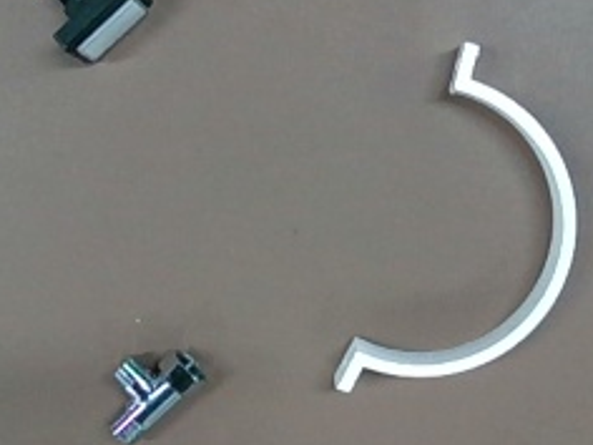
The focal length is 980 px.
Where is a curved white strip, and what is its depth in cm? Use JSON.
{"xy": [410, 363], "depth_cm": 51.7}
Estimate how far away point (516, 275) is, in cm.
52.5
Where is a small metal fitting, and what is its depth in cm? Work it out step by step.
Position in the image: (159, 388)
Opposite edges: (124, 363), (165, 411)
Size in the image = sqrt((165 - 124)^2 + (411 - 363)^2) = 63 px
Actual size: about 3.4 cm
Distance = focal length * actual size / size in the image = 980 * 3.4 / 63 = 52.9 cm
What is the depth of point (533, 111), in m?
0.515
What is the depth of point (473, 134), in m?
0.518
